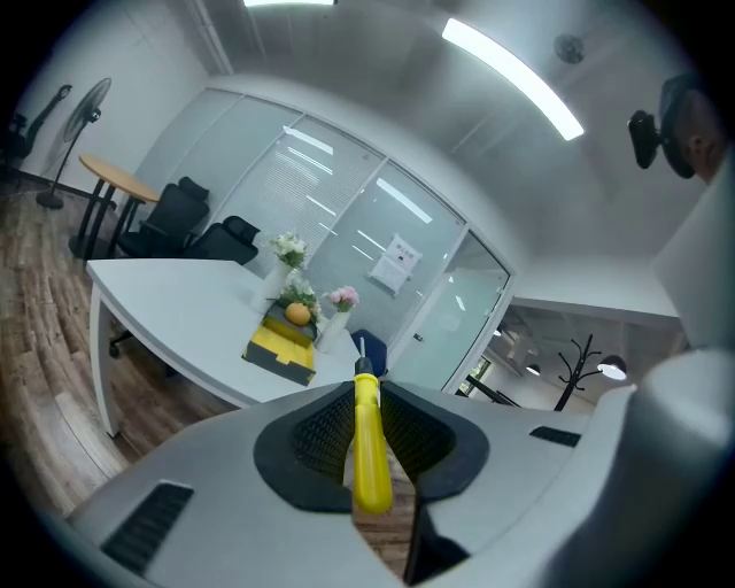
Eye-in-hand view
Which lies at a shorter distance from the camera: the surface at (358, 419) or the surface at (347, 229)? The surface at (358, 419).
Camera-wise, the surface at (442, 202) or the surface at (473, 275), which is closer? The surface at (442, 202).
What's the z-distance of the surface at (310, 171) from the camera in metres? 1.44 m.
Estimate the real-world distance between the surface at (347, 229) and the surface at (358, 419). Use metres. 1.61 m.
